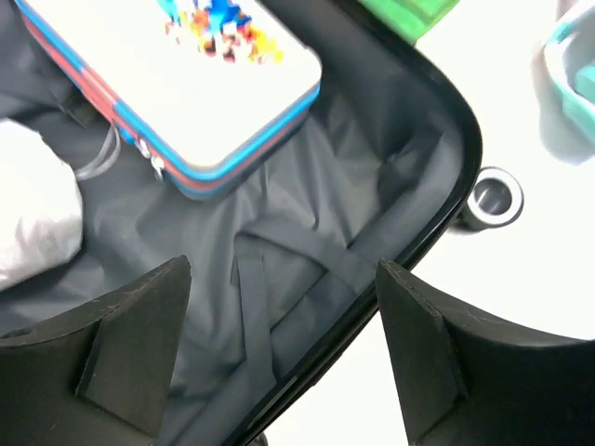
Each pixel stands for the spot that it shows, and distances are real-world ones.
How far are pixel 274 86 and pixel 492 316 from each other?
232mm

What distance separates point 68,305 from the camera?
35.2 centimetres

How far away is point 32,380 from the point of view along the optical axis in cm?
6.1

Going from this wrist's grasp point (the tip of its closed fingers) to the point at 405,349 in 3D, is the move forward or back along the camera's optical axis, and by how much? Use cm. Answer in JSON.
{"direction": "back", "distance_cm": 3.8}

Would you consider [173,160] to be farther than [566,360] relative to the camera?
Yes

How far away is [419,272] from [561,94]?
20.7cm

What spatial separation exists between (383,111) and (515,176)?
15.2cm

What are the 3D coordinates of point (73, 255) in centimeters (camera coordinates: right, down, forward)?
(-21.5, 3.0, 34.2)

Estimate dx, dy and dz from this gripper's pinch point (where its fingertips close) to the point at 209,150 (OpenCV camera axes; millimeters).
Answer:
(-55, -68, 98)

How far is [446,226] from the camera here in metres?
0.239

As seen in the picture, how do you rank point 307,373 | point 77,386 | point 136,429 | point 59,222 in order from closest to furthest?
point 77,386 → point 136,429 → point 307,373 → point 59,222

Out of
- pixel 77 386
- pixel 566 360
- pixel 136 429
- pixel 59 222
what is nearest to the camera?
pixel 566 360

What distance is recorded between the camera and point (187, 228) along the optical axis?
337mm

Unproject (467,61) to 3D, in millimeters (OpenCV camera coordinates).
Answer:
(160, -156, 348)

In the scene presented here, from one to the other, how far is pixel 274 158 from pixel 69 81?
195 mm

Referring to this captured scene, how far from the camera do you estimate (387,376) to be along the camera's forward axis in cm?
34.9

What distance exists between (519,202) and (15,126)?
0.423m

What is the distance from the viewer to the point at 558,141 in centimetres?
34.2

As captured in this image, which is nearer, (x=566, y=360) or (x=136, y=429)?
(x=566, y=360)

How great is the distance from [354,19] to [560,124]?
233mm

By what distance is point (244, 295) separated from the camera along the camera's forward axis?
1.074ft

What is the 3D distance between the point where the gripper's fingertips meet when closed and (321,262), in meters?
0.167

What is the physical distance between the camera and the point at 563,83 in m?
0.331

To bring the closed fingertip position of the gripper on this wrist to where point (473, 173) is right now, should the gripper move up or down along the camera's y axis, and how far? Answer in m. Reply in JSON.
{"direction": "up", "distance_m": 0.052}

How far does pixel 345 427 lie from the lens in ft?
1.151

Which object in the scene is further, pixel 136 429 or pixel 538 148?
pixel 538 148

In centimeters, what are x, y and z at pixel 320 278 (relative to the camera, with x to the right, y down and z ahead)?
(1.7, 4.9, 32.6)
